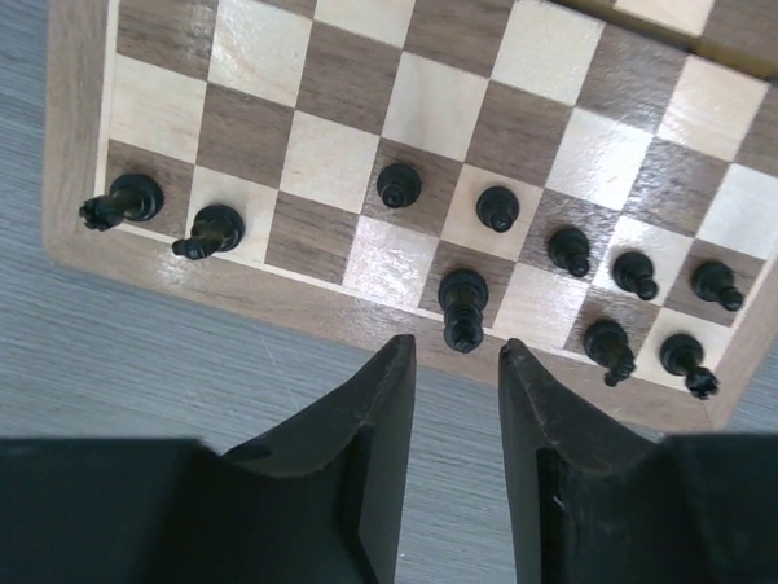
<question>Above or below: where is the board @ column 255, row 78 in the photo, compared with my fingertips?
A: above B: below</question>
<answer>A</answer>
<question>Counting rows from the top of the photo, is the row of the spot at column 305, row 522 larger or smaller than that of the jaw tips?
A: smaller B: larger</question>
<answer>B</answer>
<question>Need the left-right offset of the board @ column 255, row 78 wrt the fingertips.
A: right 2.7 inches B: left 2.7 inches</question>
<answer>B</answer>
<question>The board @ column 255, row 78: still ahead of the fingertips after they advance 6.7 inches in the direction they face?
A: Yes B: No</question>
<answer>B</answer>
